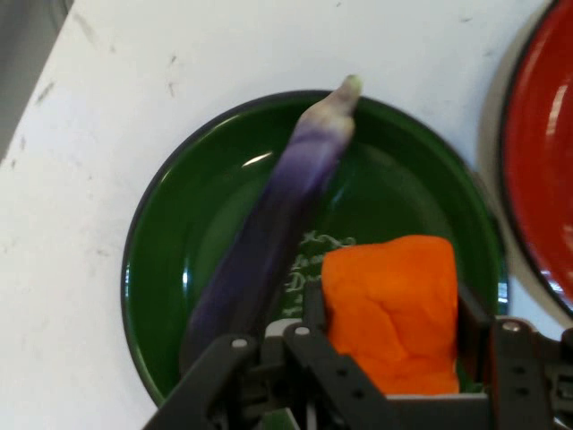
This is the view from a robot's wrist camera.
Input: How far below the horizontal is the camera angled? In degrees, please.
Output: 76°
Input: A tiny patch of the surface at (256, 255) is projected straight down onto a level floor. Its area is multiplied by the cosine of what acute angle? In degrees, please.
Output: 7°
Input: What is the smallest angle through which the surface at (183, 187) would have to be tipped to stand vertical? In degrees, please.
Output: 30°
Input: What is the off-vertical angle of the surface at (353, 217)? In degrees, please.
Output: 87°
